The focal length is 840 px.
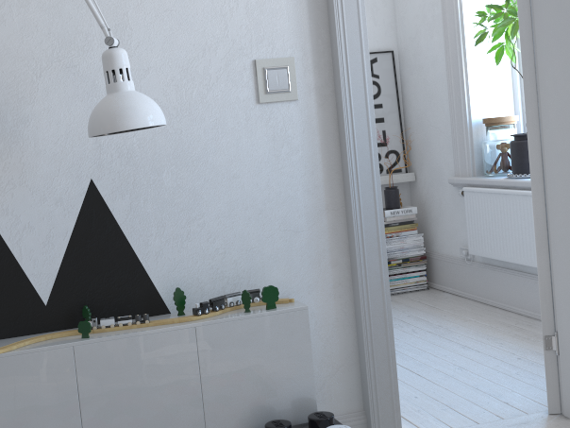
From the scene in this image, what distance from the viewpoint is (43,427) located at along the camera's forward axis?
2.15 meters

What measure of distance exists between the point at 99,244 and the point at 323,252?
0.68m

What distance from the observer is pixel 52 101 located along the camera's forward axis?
7.45ft

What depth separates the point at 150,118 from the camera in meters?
2.04

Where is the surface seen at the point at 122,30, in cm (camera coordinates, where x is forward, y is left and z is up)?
(232, 46, 52)

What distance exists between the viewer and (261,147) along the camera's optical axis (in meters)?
2.48

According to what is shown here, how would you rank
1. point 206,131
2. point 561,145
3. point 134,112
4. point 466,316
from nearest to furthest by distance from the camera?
1. point 134,112
2. point 206,131
3. point 561,145
4. point 466,316

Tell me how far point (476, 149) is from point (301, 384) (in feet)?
9.71

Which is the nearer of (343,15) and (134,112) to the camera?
(134,112)

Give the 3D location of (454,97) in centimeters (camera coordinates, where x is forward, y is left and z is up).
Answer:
(508, -101, 70)

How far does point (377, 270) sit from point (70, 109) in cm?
103

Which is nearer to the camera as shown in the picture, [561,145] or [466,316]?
[561,145]

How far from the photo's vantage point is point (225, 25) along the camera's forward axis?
7.93 ft

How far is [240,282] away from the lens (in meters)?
2.48

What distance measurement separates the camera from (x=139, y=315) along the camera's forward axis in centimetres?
228

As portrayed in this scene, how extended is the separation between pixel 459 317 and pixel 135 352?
2859 millimetres

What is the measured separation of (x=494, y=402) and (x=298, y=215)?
4.27ft

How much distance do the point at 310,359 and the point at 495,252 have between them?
2621mm

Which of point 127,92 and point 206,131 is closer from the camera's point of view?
point 127,92

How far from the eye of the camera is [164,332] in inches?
88.1

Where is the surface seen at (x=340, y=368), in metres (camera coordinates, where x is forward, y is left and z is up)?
(2.60, -0.17, -0.47)

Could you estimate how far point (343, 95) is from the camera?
2496mm

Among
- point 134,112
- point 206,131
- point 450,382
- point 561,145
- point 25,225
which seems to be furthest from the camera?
point 450,382
